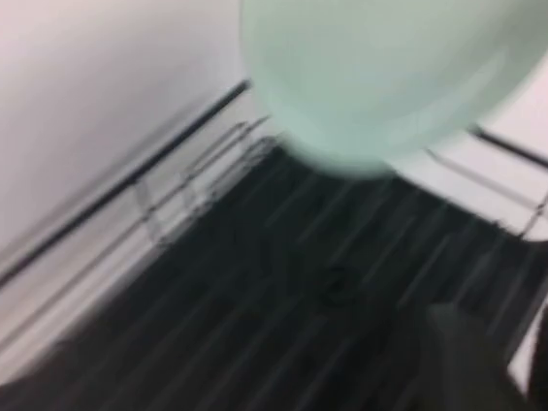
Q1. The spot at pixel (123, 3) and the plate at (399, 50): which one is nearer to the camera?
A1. The plate at (399, 50).

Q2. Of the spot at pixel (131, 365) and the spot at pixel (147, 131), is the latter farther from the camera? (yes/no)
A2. Yes.

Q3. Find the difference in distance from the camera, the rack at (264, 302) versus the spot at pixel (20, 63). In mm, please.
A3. Approx. 103mm.

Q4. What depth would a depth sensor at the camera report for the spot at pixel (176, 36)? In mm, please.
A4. Approx. 528mm.

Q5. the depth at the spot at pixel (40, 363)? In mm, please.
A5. Approx. 493mm.

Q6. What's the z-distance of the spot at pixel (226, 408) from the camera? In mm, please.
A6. Approx. 459mm.

